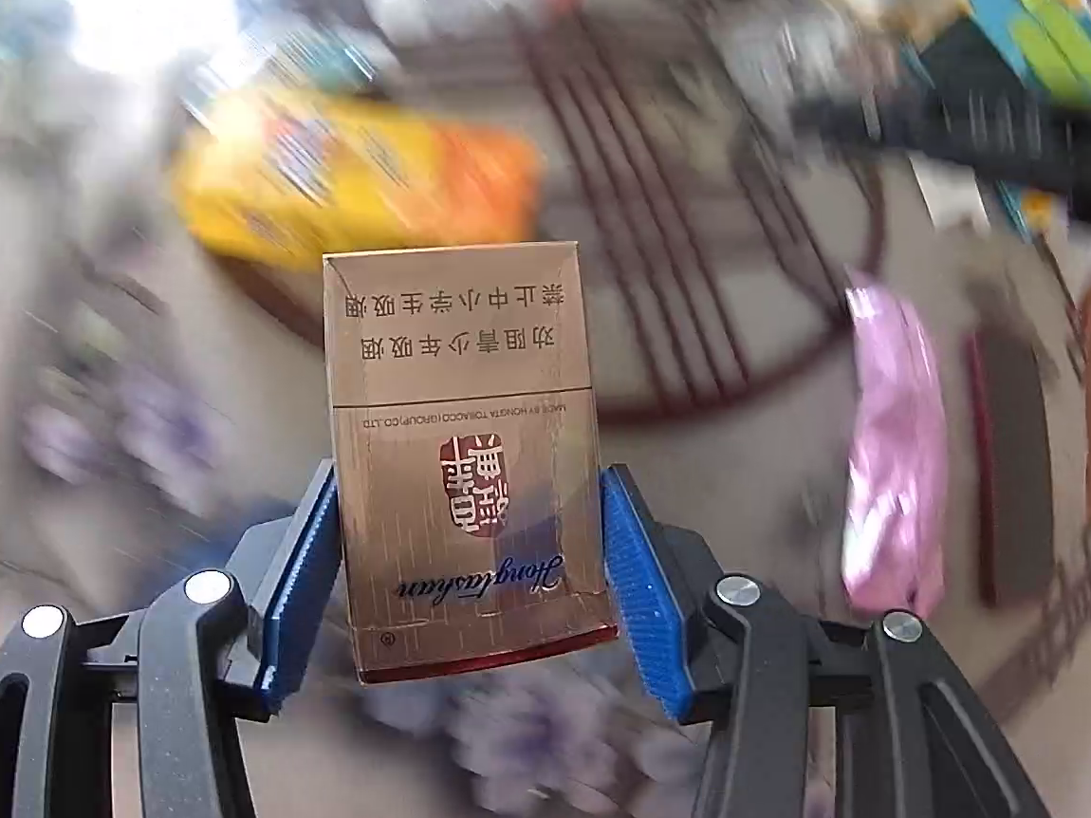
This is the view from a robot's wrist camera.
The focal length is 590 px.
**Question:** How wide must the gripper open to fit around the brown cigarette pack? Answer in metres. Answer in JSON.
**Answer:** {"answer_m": 0.052}

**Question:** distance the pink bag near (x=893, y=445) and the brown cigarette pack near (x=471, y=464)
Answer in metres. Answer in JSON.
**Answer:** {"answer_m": 0.211}

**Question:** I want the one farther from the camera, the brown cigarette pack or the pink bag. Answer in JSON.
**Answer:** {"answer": "pink bag"}

